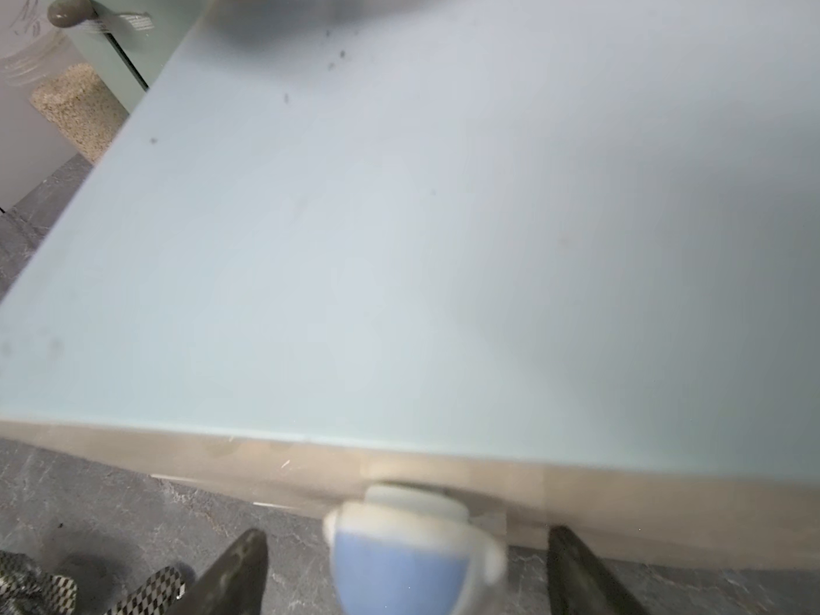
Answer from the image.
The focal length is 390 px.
> Could you work out how far sideways the hand has to go to line up with the black packets at pixel (23, 611)?
Options: right 194 mm | left 194 mm
left 194 mm
> Should the gripper go up or down in the onboard camera view so it's aimed squarely at the black packets at pixel (23, 611)?
Options: down | up
down
